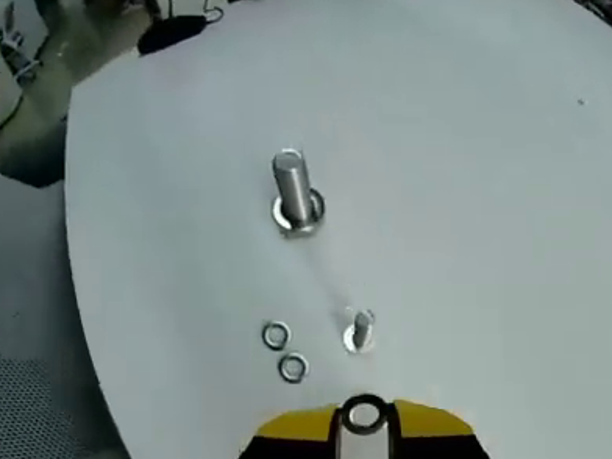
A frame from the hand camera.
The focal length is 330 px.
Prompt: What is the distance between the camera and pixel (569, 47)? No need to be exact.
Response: 378 mm

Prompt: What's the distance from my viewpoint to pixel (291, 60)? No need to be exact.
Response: 352 mm

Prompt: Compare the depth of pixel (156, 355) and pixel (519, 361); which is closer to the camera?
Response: Pixel (519, 361)

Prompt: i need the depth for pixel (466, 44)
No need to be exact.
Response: 358 mm

